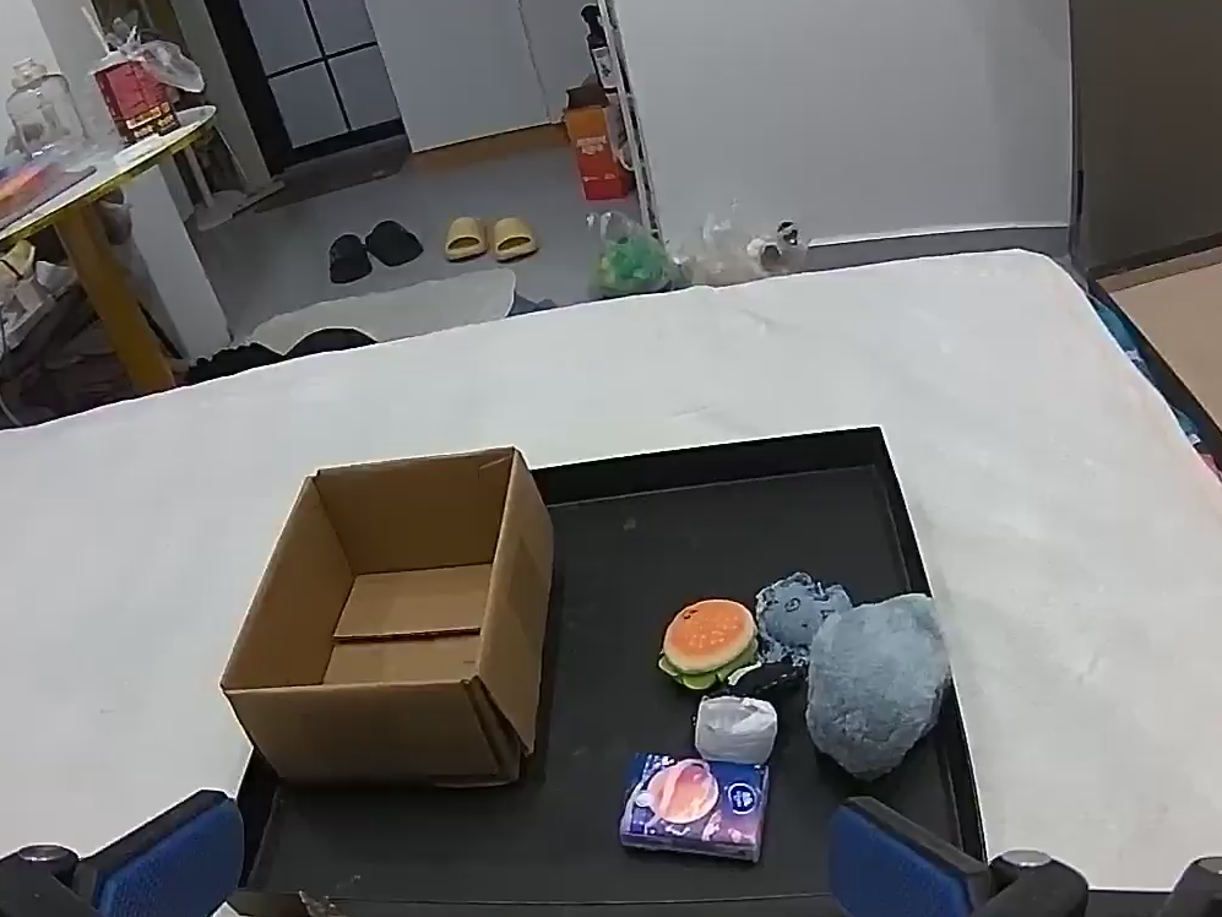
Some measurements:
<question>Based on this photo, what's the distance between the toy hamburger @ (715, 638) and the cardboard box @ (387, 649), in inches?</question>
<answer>8.4 in</answer>
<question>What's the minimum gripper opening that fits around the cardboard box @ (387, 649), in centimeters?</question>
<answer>17.4 cm</answer>
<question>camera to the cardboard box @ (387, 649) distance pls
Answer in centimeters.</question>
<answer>58.8 cm</answer>
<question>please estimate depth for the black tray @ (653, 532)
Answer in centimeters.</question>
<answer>61.5 cm</answer>
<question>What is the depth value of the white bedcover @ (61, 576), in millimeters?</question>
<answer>790 mm</answer>
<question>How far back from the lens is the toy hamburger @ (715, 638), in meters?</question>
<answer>0.501 m</answer>
